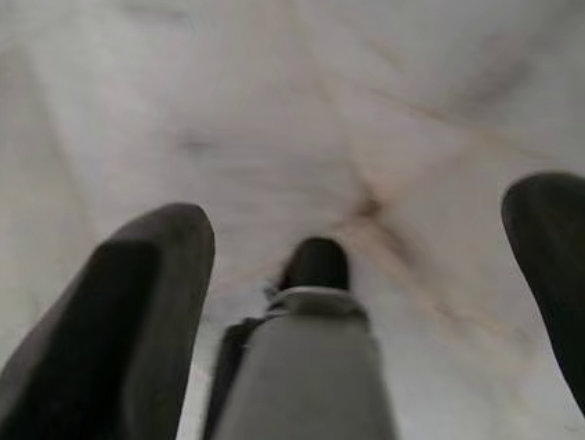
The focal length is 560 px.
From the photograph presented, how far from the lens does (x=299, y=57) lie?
62.4 cm

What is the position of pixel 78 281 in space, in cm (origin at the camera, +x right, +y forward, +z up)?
(-2.8, 7.1, -0.8)

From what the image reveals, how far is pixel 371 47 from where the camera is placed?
61.7 centimetres

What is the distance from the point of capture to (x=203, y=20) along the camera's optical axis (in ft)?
2.073

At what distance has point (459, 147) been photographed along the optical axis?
611mm

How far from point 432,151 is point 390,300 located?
17.0cm

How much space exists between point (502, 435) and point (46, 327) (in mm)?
646

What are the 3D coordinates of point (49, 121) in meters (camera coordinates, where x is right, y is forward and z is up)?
(-0.292, 0.652, 0.118)

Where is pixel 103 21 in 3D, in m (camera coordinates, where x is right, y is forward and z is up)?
(-0.226, 0.643, 0.236)

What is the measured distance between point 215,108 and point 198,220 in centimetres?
55.1

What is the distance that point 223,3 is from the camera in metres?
0.629

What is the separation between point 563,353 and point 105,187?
622 millimetres

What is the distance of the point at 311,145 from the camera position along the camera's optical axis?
627 mm

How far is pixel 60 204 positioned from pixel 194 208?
61.0 centimetres

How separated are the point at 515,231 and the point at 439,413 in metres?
0.576

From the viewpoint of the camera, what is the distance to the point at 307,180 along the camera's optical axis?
0.628 meters

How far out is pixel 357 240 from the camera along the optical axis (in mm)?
625

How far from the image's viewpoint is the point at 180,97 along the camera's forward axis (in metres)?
0.637
